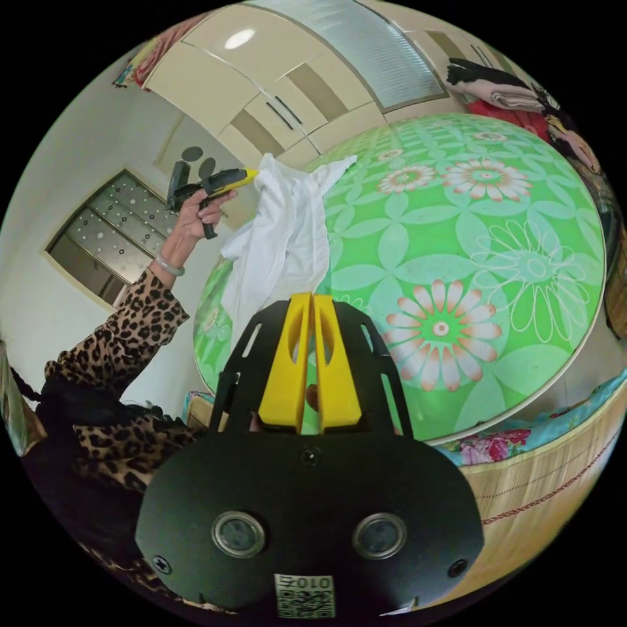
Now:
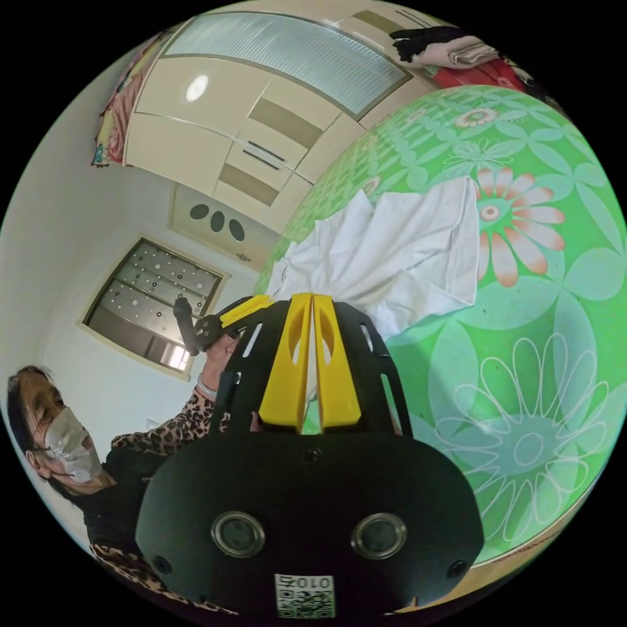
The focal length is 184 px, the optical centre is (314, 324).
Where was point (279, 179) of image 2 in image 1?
[289, 139]
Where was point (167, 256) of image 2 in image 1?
[145, 193]
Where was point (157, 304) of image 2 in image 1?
[122, 241]
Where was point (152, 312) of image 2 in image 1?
[115, 248]
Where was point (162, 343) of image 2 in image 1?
[119, 283]
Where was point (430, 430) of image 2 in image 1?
[467, 260]
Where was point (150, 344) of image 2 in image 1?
[107, 283]
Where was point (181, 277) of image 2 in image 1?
[153, 217]
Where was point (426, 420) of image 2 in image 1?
[462, 256]
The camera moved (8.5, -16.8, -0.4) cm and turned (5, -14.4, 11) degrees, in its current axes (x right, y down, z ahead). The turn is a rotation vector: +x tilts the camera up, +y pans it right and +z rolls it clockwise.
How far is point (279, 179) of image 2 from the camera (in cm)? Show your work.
Match in image 1: (289, 139)
Lens distortion: too large to triangulate
Estimated depth: about 113.8 cm
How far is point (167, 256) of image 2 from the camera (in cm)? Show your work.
Match in image 1: (145, 193)
Lens distortion: too large to triangulate
Estimated depth: about 224.2 cm
